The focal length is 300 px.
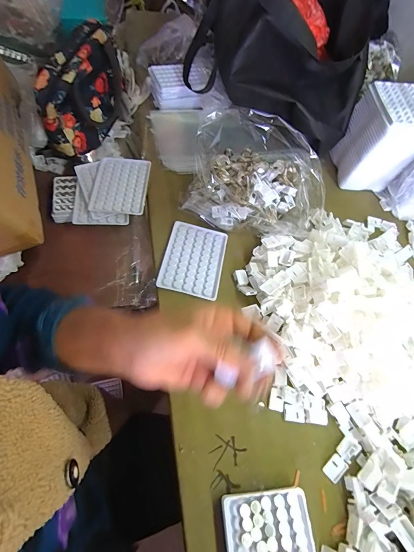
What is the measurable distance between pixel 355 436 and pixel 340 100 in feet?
1.935

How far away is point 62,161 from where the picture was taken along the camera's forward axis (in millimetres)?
571

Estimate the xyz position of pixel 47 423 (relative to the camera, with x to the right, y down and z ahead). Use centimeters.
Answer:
(-14.8, 13.5, 28.1)

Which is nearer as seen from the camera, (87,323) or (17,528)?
(17,528)

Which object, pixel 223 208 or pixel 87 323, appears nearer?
pixel 87 323

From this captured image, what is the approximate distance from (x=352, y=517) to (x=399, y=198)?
50.1 cm

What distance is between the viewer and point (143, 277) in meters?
0.504

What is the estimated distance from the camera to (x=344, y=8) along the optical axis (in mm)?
542

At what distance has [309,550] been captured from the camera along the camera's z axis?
342 millimetres

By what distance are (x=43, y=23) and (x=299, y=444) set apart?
919 millimetres

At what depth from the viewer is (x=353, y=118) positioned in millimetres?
594

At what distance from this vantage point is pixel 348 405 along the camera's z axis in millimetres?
425

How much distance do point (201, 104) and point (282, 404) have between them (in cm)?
59.3

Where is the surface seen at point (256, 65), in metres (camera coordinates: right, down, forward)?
(0.092, -0.399, 0.554)

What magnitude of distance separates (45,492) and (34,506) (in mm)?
14

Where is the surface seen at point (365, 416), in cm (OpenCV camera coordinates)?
(20.3, 17.9, 41.0)

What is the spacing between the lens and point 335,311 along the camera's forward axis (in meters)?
0.425

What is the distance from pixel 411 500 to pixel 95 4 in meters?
1.052

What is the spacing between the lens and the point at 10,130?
42.2cm

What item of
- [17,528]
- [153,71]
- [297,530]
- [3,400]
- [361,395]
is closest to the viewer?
[17,528]

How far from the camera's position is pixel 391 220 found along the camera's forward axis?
2.017ft

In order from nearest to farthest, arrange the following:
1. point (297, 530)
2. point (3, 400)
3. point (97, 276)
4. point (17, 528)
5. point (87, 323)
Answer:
1. point (17, 528)
2. point (3, 400)
3. point (87, 323)
4. point (297, 530)
5. point (97, 276)
